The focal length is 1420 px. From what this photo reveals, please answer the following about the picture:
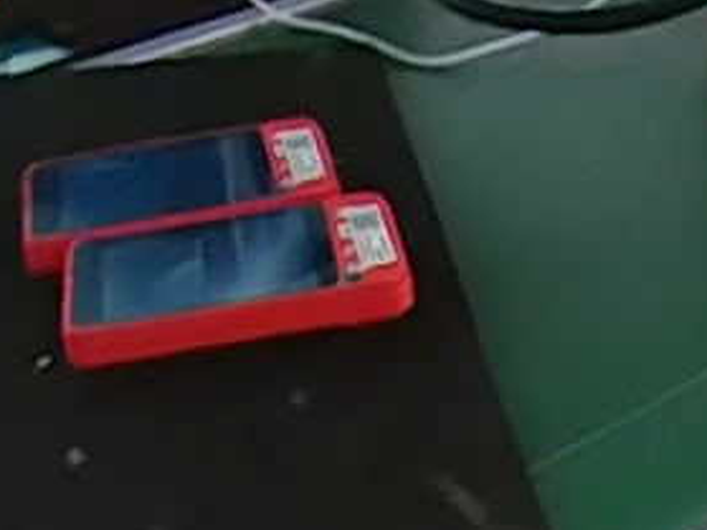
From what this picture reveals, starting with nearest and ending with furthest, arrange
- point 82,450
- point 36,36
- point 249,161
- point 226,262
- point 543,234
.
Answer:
1. point 82,450
2. point 226,262
3. point 249,161
4. point 543,234
5. point 36,36

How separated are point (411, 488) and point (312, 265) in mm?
106

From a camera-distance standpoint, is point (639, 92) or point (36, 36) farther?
point (36, 36)

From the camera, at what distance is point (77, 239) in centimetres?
53.9

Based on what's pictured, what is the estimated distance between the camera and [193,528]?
42.7 centimetres

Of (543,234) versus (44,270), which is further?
(543,234)

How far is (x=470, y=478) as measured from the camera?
43.1 cm

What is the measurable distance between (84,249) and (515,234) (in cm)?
21.4

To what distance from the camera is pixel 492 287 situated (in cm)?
64.7

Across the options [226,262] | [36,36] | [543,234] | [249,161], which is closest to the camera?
[226,262]

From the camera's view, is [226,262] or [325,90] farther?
[325,90]

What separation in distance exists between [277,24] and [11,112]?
16.0cm

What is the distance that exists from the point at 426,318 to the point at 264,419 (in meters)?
0.069

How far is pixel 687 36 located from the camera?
2.295ft

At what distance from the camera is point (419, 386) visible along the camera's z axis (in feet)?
1.535

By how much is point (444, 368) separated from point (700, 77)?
27.9cm

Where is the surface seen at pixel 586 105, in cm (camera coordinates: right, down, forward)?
(11.1, -7.6, 67.2)

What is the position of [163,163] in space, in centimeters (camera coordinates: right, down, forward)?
(-7.6, -4.1, 57.5)

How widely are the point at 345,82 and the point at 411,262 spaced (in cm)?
17.7

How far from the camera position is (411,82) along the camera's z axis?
0.698 m

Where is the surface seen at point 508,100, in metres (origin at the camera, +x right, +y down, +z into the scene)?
(0.075, -0.080, 0.686)

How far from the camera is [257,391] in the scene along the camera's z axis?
47.7cm

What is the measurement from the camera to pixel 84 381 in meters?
0.486
